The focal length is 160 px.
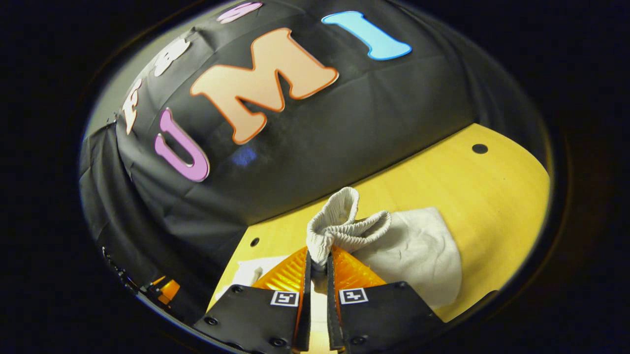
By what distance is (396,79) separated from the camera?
0.343m

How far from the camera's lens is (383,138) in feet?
1.468

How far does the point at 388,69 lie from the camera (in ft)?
1.071

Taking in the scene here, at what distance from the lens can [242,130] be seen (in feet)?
1.335

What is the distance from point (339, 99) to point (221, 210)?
65.9 centimetres

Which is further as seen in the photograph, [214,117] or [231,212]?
[231,212]

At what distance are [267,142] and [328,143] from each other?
0.586ft

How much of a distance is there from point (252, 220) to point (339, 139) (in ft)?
1.699

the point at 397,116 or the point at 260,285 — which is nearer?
the point at 260,285

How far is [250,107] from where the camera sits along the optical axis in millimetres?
371

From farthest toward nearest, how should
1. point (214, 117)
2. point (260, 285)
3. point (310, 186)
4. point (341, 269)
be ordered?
point (310, 186) → point (214, 117) → point (341, 269) → point (260, 285)

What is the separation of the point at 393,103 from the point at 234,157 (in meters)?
0.539

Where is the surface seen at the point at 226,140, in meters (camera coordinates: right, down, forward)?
(-0.278, -0.142, 0.421)

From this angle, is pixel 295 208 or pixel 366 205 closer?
pixel 366 205

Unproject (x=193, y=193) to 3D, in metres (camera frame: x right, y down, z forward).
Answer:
(-0.522, 0.063, 0.524)

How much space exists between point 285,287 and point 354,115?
0.460 metres

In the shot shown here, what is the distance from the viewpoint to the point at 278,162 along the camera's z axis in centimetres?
48.2

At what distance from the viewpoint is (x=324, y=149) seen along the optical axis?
0.463 metres

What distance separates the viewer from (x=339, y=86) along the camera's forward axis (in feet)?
1.206

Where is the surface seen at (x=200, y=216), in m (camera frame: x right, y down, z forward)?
(-0.555, 0.193, 0.590)

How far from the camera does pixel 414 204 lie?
30.5cm

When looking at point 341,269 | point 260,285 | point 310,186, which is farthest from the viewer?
point 310,186

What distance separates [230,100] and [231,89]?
3.7 cm
